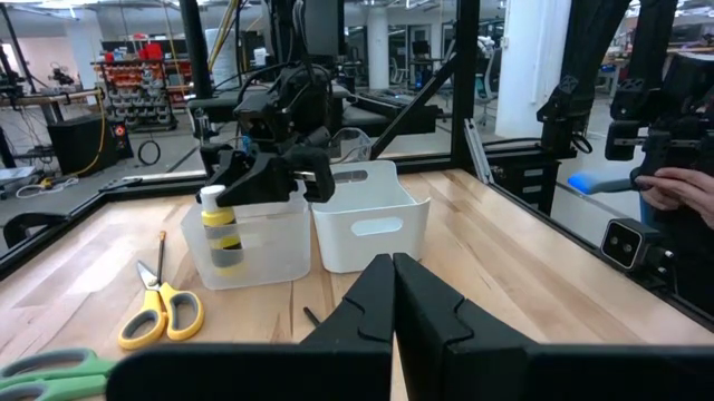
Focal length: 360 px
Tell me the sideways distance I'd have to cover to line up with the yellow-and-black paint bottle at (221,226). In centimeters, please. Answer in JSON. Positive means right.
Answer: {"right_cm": -15.8}
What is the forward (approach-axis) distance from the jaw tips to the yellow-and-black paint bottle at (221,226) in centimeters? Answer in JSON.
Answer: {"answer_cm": 25.3}
